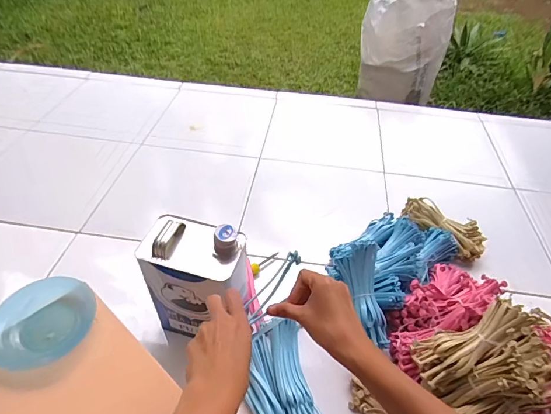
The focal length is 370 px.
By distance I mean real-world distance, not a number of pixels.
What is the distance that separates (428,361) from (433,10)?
1.449 metres

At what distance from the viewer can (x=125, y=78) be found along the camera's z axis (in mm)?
1464

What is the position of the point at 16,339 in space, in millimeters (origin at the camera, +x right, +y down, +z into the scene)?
(-332, 169, 475)

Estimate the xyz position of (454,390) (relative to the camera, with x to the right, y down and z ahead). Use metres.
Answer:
(0.284, 0.291, 0.588)

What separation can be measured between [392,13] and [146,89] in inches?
41.78

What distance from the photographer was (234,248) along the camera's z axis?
62.6 centimetres

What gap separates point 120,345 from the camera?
47.0cm

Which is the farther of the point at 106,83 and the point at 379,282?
the point at 106,83

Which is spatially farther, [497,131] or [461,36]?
[461,36]

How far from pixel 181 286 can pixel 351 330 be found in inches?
13.76

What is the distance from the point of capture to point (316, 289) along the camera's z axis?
15.62 inches

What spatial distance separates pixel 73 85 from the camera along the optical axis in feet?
4.552

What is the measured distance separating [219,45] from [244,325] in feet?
7.052

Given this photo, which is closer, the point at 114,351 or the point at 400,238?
the point at 114,351

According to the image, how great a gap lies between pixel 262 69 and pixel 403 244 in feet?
5.031

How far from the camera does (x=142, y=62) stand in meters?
2.038

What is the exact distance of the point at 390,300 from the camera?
2.368ft

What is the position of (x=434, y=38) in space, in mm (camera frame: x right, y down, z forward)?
(633, -668, 1474)

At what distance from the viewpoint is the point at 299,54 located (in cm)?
222.2

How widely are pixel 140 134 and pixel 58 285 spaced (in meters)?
0.796

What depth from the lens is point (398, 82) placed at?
1576 millimetres

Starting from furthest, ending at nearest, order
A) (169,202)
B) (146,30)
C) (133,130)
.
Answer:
(146,30) → (133,130) → (169,202)

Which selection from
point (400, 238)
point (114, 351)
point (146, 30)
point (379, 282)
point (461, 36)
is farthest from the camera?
point (146, 30)
